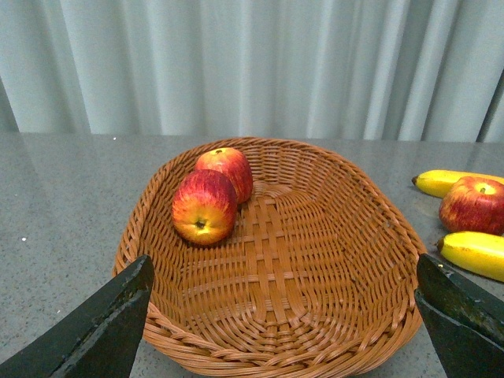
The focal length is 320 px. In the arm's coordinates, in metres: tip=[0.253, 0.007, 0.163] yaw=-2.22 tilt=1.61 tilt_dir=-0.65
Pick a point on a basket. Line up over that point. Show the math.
Basket: pixel (303, 294)
Going straight down, the gripper lands: below the picture
Offset right in the picture ~ 0.038 m
Offset up in the picture ~ 0.118 m
Picture right, in the arm's axes = (cos(yaw), sin(yaw)) = (cos(-2.22), sin(-2.22)) = (-0.605, -0.797)
Picture up, in the arm's axes = (-sin(yaw), cos(yaw)) = (0.797, -0.605)
Move = offset right * picture right + offset up * picture up = 0.038 * (-0.605, -0.797) + 0.118 * (0.797, -0.605) = (0.071, -0.102) m
Target = tip + move = (0.253, 0.007) + (0.071, -0.102) = (0.324, -0.095) m
Distance to move = sqrt(0.071**2 + (-0.102)**2) = 0.124 m
Lined up to begin with (within 0.02 m)? 0.124 >= 0.02, so no
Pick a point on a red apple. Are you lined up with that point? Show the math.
Red apple: pixel (203, 205)
Going straight down, the gripper lands: below the picture
Offset right in the picture ~ -0.052 m
Offset up in the picture ~ 0.173 m
Picture right, in the arm's axes = (cos(yaw), sin(yaw)) = (cos(-2.22), sin(-2.22)) = (-0.605, -0.797)
Picture up, in the arm's axes = (-sin(yaw), cos(yaw)) = (0.797, -0.605)
Move = offset right * picture right + offset up * picture up = -0.052 * (-0.605, -0.797) + 0.173 * (0.797, -0.605) = (0.169, -0.063) m
Target = tip + move = (0.253, 0.007) + (0.169, -0.063) = (0.422, -0.056) m
Distance to move = sqrt(0.169**2 + (-0.063)**2) = 0.180 m
Lined up (within 0.02 m)? 0.180 >= 0.02, so no
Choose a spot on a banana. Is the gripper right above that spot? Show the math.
Banana: pixel (473, 251)
Going straight down, the gripper lands: below the picture
Offset right in the picture ~ 0.207 m
Offset up in the picture ~ 0.160 m
Picture right, in the arm's axes = (cos(yaw), sin(yaw)) = (cos(-2.22), sin(-2.22)) = (-0.605, -0.797)
Picture up, in the arm's axes = (-sin(yaw), cos(yaw)) = (0.797, -0.605)
Move = offset right * picture right + offset up * picture up = 0.207 * (-0.605, -0.797) + 0.160 * (0.797, -0.605) = (0.002, -0.262) m
Target = tip + move = (0.253, 0.007) + (0.002, -0.262) = (0.255, -0.255) m
Distance to move = sqrt(0.002**2 + (-0.262)**2) = 0.262 m
Lined up (within 0.02 m)? 0.262 >= 0.02, so no
